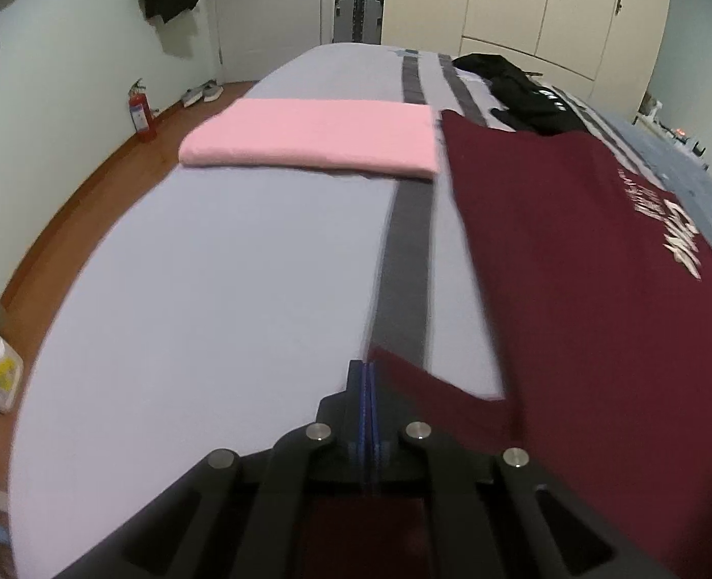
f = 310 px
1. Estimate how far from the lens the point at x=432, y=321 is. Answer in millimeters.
208 mm
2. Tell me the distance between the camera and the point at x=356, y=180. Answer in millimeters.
305 mm
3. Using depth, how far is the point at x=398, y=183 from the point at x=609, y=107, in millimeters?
1850 mm
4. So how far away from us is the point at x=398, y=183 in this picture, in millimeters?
303 mm
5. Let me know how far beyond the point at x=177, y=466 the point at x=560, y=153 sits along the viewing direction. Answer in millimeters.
225 mm
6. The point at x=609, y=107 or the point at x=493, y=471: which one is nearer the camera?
the point at x=493, y=471
